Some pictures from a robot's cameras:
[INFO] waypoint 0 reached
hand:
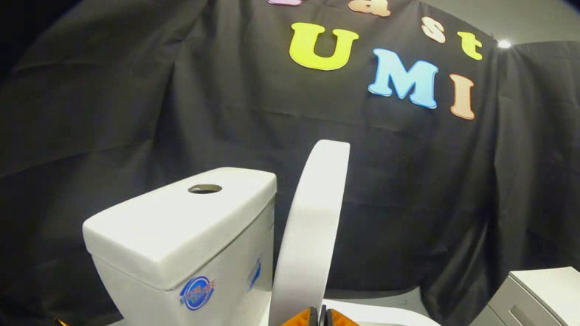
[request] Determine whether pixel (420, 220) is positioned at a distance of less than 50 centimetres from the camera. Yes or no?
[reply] No
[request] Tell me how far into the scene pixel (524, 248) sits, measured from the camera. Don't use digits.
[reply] Sixty-six centimetres
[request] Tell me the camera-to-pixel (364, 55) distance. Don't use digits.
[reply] Ninety-nine centimetres
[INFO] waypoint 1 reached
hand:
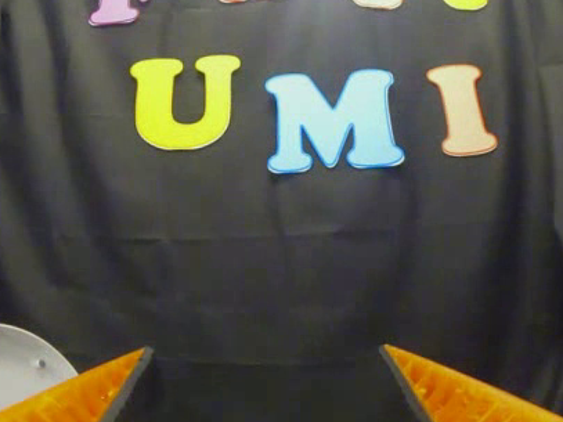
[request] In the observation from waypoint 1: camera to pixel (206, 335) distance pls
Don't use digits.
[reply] One hundred eighteen centimetres
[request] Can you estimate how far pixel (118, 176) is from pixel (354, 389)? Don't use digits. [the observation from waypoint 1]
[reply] Ninety-four centimetres
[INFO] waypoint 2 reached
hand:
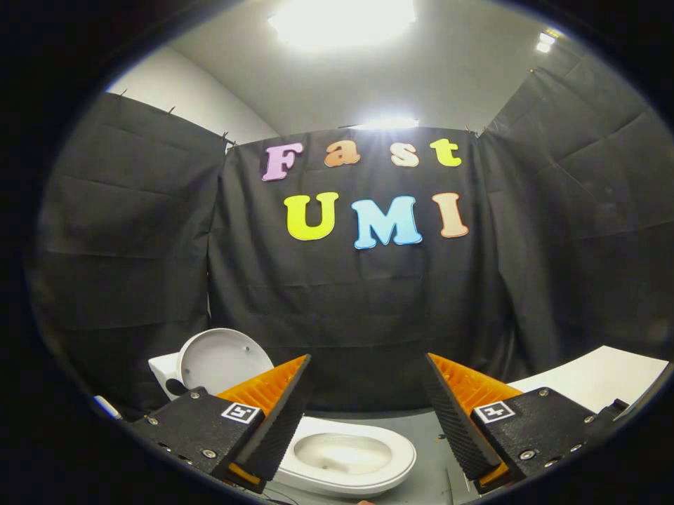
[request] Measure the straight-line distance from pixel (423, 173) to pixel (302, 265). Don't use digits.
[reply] Ninety-three centimetres
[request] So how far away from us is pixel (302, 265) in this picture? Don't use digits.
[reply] One hundred twenty-four centimetres
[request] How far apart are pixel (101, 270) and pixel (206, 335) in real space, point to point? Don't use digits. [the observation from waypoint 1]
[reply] Thirty-six centimetres
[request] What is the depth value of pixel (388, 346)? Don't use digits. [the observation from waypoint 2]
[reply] One hundred eleven centimetres
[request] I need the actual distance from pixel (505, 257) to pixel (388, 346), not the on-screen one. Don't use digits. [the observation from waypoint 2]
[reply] Eighty-four centimetres
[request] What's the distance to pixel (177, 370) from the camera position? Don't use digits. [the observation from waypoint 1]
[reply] One hundred seventeen centimetres
